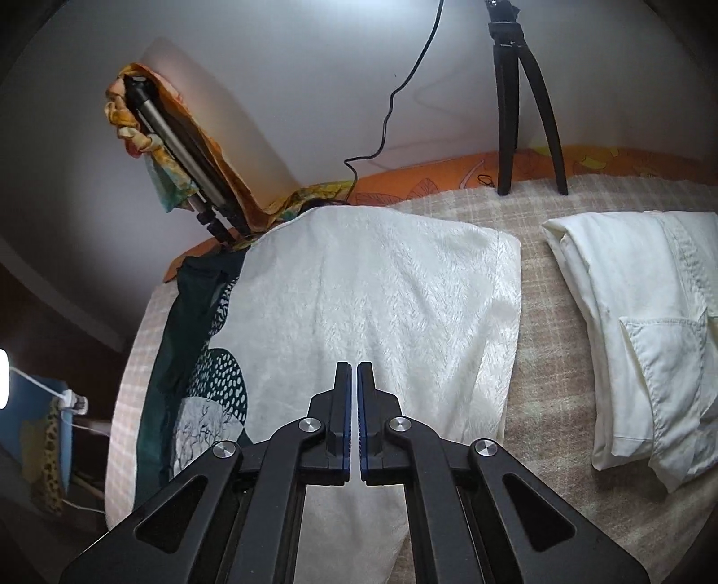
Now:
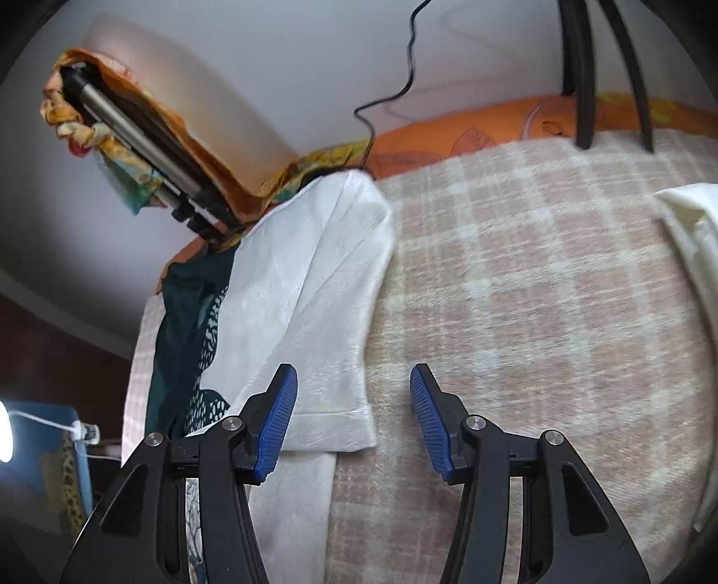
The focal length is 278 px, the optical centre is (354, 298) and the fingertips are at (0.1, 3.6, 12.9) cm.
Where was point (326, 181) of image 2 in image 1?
[320, 207]
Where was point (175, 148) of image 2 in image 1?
[209, 166]
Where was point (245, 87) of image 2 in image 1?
[269, 131]
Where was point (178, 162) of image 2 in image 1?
[210, 177]
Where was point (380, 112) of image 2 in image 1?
[363, 162]
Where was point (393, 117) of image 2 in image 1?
[373, 166]
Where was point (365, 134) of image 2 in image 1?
[351, 176]
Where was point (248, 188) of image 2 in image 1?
[260, 206]
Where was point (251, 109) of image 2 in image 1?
[271, 148]
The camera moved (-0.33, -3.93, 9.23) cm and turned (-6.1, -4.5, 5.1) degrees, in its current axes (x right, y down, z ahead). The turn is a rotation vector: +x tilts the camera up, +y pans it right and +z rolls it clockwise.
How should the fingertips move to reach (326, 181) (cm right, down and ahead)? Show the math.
Match in image 1: (320, 207)
Lens distortion: small
Corrected for the turn = (320, 207) rotated by (6.1, 4.5, -5.1) degrees = (331, 176)
Parallax in x = 331 - 326 = 5 px, too small to triangulate
Estimated depth ≈ 21.6 cm
Right of the camera ≈ -2.4 cm
Down from the camera ≈ -9.8 cm
From the fingertips = (right, down, depth) - fingertips = (-2.4, -9.8, 21.6) - (0.1, 3.6, 12.9) = (-2.5, -13.4, 8.7) cm
Between the fingers? no
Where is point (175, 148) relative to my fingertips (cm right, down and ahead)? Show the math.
Match in image 1: (209, 166)
Lens distortion: too large to triangulate
Estimated depth ≈ 20.4 cm
Right of the camera ≈ -17.9 cm
Down from the camera ≈ -15.0 cm
From the fingertips = (right, down, depth) - fingertips = (-17.9, -15.0, 20.4) - (0.1, 3.6, 12.9) = (-18.0, -18.6, 7.5) cm
Between the fingers? no
